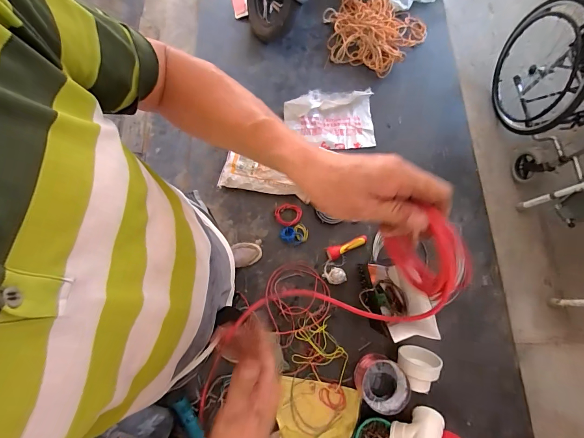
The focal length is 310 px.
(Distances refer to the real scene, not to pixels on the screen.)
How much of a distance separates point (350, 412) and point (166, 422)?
707 mm

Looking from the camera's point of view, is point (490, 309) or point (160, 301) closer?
point (160, 301)

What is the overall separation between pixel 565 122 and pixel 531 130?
5.41 inches

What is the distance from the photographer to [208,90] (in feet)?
1.15

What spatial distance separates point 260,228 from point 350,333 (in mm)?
604

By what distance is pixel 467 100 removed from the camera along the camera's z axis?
1.78 metres

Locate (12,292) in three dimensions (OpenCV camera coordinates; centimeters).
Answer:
(-16.2, 4.2, 17.9)

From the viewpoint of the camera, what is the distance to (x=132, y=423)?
3.418ft

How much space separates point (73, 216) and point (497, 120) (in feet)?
6.65

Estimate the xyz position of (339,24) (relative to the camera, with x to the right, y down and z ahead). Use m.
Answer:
(0.261, -1.065, 1.700)

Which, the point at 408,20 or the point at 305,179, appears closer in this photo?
the point at 305,179

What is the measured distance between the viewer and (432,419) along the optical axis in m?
1.21

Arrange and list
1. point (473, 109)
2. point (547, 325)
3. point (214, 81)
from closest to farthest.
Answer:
1. point (214, 81)
2. point (547, 325)
3. point (473, 109)

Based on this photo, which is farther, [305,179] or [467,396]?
[467,396]

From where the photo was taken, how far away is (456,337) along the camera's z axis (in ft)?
4.24

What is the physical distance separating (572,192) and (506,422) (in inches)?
38.57

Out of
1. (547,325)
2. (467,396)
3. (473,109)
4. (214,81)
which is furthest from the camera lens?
(473,109)

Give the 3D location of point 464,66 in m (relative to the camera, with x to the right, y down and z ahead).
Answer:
(0.989, -0.877, 1.802)

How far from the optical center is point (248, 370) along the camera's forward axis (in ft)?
0.95

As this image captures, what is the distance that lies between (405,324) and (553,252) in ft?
2.93

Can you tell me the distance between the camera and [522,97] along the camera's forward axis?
1601 mm

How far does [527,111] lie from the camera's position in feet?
5.24

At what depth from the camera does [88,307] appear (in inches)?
9.18
